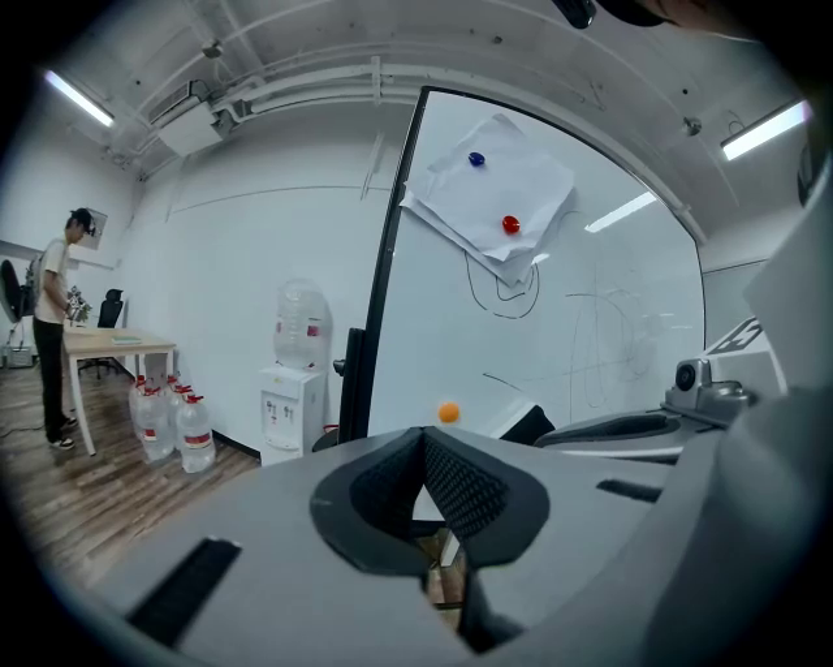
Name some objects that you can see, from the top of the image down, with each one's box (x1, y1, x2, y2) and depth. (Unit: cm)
- white paper sheet: [407, 113, 574, 262]; 27.3 cm
- white paper sheet: [401, 192, 536, 287]; 26.9 cm
- red round magnet: [502, 215, 521, 234]; 26.6 cm
- clear plastic water bottle: [273, 279, 331, 370]; 98.5 cm
- white water dispenser: [259, 365, 325, 465]; 89.5 cm
- orange round magnet: [437, 403, 459, 423]; 25.8 cm

